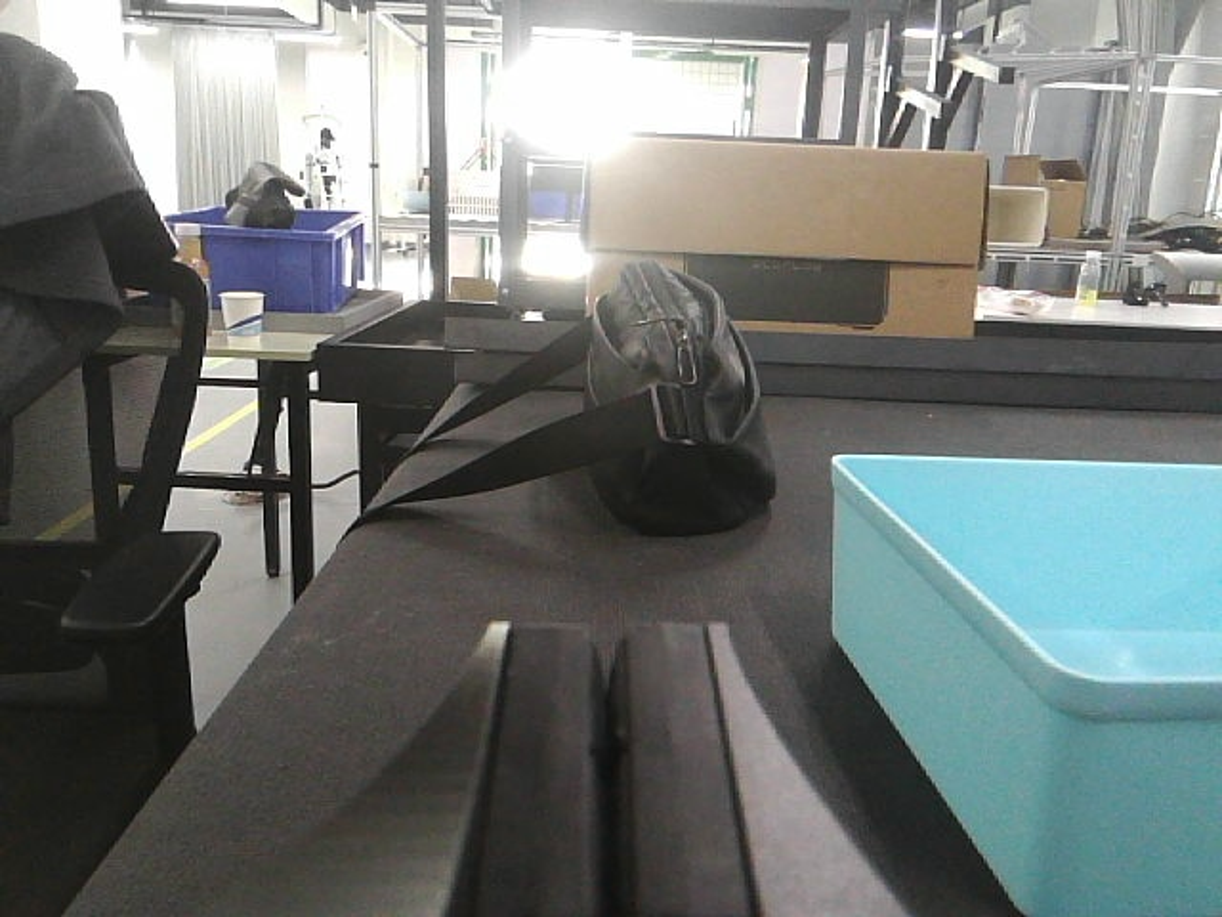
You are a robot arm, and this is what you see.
### Which is further into the scene, the cardboard box at x=837, y=239 or the blue bin at x=1028, y=606?
The cardboard box

### Ignore everything else; how wide is the cardboard box at x=837, y=239? [cm]
Around 22.1 cm

### Please, the length of the cardboard box at x=837, y=239? [cm]
Around 46.9 cm

